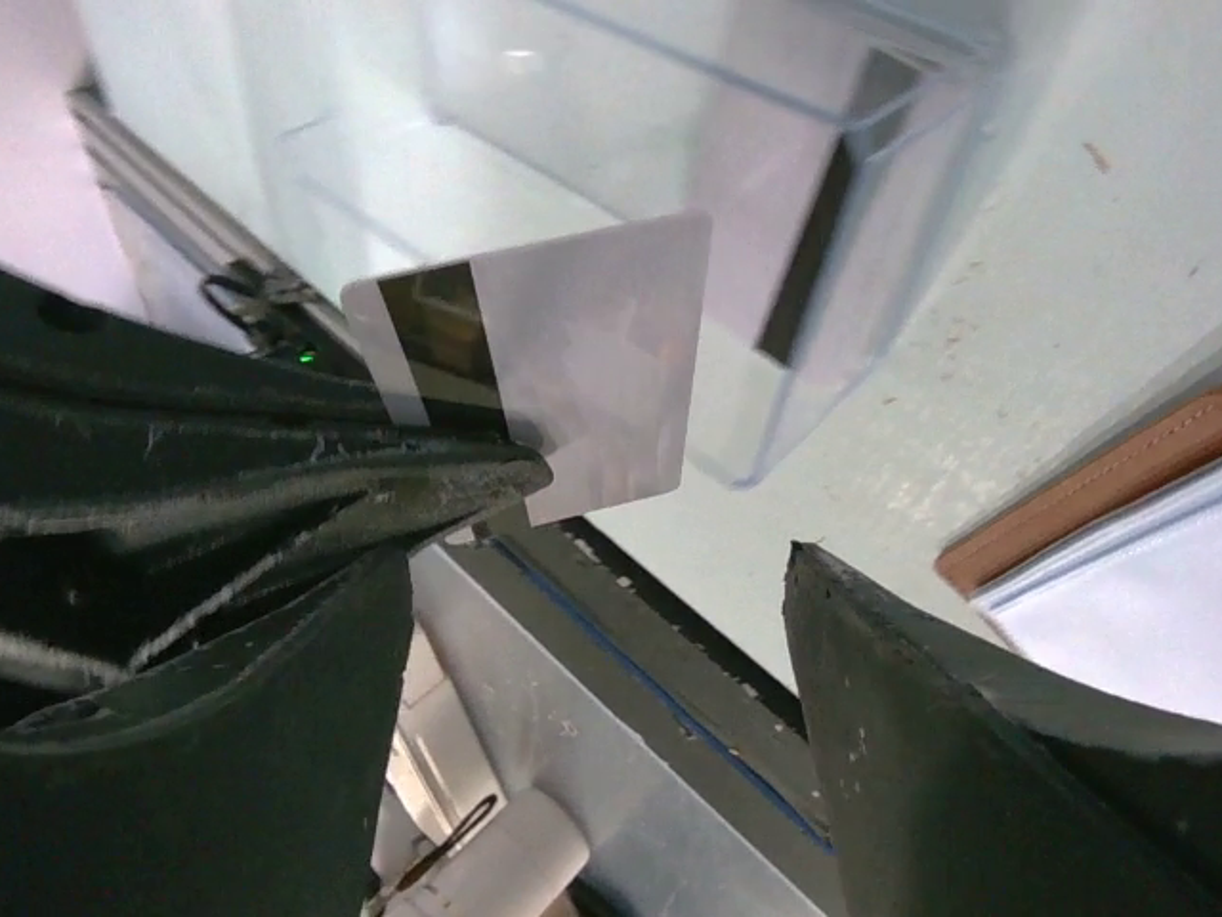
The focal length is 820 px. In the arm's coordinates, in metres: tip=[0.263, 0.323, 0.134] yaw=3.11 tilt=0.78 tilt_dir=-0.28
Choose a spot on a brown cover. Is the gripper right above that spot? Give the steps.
Brown cover: pixel (1221, 425)
Spot straight below the gripper: (914, 311)
Gap right in the picture ≈ 0.073 m
Gap up in the picture ≈ 0.003 m
Picture right, in the arm's axes = (cos(yaw), sin(yaw)) = (cos(3.11), sin(3.11)) = (-1.000, 0.032)
Picture up, in the arm's axes = (-sin(yaw), cos(yaw)) = (-0.032, -1.000)
Move = gap right × picture right + gap up × picture up = 0.073 × (-1.000, 0.032) + 0.003 × (-0.032, -1.000) = (-0.073, -0.001) m
Goal = tip + move = (0.263, 0.323) + (-0.073, -0.001) = (0.190, 0.322) m
Distance to move = √((-0.073)² + (-0.001)²) = 0.073 m
Lined up (within 0.02 m)? 0.073 ≥ 0.02, so no
